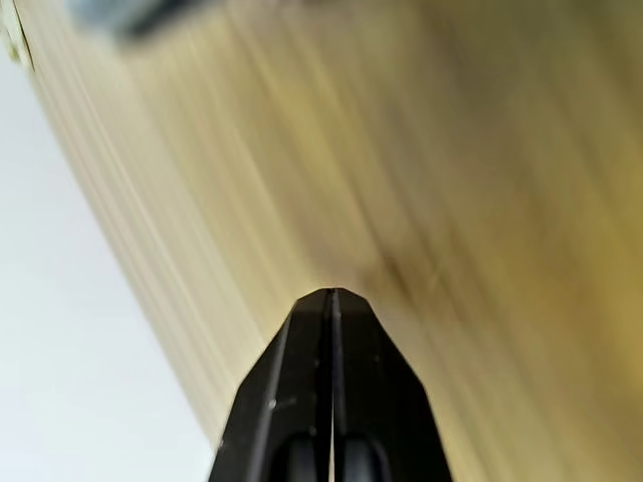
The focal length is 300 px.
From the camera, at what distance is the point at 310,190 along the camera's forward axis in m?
0.096

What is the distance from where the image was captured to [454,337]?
8.1 cm

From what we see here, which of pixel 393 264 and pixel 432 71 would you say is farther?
pixel 393 264

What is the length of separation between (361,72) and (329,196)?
1.29 inches

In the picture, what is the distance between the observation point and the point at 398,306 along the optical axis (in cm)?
9.0

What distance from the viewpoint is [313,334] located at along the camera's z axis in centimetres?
7.0

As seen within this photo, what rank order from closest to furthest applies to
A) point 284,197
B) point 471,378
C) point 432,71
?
1. point 432,71
2. point 471,378
3. point 284,197

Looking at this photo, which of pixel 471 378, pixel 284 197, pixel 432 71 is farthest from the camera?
pixel 284 197

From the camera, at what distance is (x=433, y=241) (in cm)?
7.5

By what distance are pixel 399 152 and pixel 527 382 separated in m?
0.063

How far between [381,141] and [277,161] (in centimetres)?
4.1

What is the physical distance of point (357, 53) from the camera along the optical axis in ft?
0.231

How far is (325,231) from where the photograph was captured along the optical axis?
9.9 cm

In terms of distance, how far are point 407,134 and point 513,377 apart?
64 millimetres

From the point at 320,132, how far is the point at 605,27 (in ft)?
0.195

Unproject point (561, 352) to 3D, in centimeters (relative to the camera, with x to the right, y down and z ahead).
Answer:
(5.2, 2.0, 6.7)

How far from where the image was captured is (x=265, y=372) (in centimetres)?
6.4

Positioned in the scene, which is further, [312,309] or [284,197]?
[284,197]

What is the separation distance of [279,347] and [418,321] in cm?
4.2

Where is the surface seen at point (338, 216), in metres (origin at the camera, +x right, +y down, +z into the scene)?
(0.004, -0.014, 0.093)

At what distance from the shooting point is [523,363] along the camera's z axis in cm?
7.3

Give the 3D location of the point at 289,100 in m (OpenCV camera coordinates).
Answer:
(-0.010, -0.047, 0.088)
